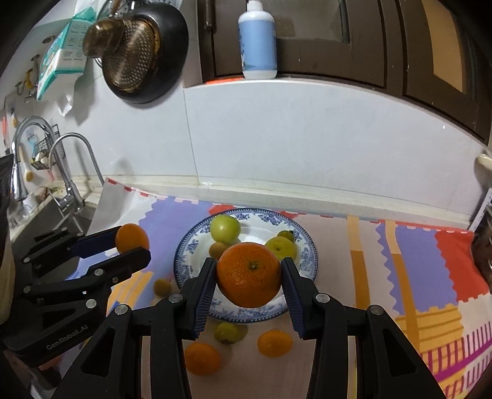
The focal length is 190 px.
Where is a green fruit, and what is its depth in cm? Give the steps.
Location: (224, 226)
Edge pixels: (210, 225), (240, 232)
Span in the image = sqrt((240 - 210)^2 + (232 - 225)^2) = 31 px
True span: about 4.8 cm
Depth = focal length * true span / span in the image = 190 * 4.8 / 31 = 29.4 cm
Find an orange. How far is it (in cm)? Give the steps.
Location: (248, 269)
Edge pixels: (216, 275), (281, 275)
Span in the image = 281 - 216 = 65 px
True span: about 3.8 cm
Depth = focal length * true span / span in the image = 190 * 3.8 / 65 = 11.1 cm
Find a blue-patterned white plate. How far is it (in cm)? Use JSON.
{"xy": [260, 225], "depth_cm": 34.0}
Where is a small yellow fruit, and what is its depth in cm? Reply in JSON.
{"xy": [274, 342], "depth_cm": 16.3}
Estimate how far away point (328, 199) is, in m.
0.329
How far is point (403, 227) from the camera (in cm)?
29.4
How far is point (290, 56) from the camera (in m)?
0.253
